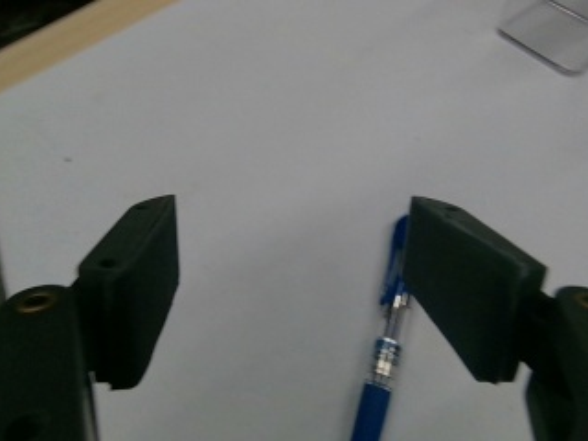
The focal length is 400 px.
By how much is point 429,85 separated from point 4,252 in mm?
274

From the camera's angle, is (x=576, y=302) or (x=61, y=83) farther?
(x=61, y=83)

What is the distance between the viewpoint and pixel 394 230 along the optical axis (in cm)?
20.0

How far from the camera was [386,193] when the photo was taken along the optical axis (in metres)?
0.214

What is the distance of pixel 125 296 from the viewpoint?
0.069 metres

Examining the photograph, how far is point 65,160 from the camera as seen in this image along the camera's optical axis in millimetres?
253

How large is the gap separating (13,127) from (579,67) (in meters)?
0.367

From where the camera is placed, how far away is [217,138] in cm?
24.5

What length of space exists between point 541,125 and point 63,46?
36.8cm

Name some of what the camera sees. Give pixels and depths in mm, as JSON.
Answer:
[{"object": "pen", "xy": [383, 366], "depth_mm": 168}]

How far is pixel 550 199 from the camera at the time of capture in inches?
7.94

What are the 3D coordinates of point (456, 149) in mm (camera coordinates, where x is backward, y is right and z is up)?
(-221, 87, 38)

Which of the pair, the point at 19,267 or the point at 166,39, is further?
the point at 166,39

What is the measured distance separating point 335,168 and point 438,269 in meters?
0.135

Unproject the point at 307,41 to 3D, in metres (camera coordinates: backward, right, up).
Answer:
(-0.274, 0.009, 0.123)

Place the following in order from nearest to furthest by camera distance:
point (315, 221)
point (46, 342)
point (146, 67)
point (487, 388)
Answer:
point (46, 342) → point (487, 388) → point (315, 221) → point (146, 67)

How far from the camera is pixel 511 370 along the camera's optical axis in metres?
0.079

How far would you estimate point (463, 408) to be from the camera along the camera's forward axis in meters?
0.165
